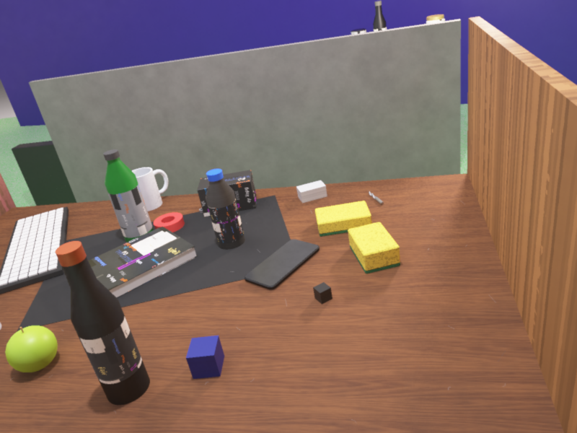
Question: Estimate the camera's range to the mug at pixel 150,186. (in mm) Tell me briefly.
Answer: 1191 mm from the camera.

Question: What's the depth of the block at pixel 322,293 in this frame (mm)? Tell me briefly.
Answer: About 762 mm.

Question: Estimate the camera's range to the surface at 38,369. (in mm) Tell me briefly.
Answer: 724 mm or so.

Question: Quick one: the keyboard at pixel 34,250 or the surface at 112,385, which is farther out from the camera? Answer in a sentence.
Answer: The farther one is the keyboard at pixel 34,250.

Question: Give the 3D distance separating the mug at pixel 150,186 and the block at pixel 322,293. (in mm) Tell me briefly.
Answer: About 616 mm.

Question: distance from camera to the surface at 254,194 (mm)? Tell me briefly.
Answer: Estimated at 1147 mm.

Question: Has the surface at 84,141 got more than 3000 mm of space between it and the camera?
Answer: No.

Question: How far are the surface at 237,131 and the keyboard at pixel 34,250 from each other (mm)? Answer in a sentence.
Answer: My estimate is 656 mm.

